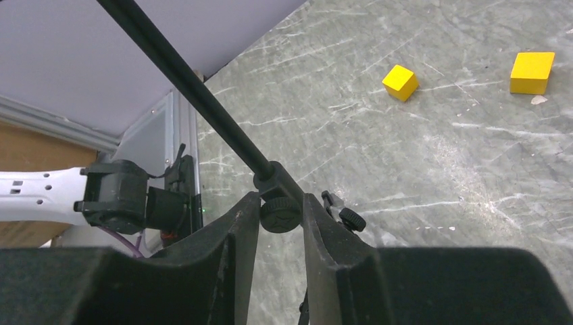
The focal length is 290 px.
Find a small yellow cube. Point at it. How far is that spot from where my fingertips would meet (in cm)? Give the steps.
Where the fingertips would meet: pixel (280, 198), depth ≈ 14.9 cm
Small yellow cube: pixel (534, 62), depth ≈ 24.4 cm
Ahead = object depth − fingertip depth = 24.4 − 14.9 = 9.5 cm
Right of the fingertips ≈ 20.9 cm
Down from the fingertips ≈ -10.1 cm
Distance = √(ahead² + right² + down²) = √(9.5² + 20.9² + (-10.1)²) = 25.1 cm
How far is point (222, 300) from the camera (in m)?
0.071
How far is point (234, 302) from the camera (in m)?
0.084
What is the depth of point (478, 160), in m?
0.268
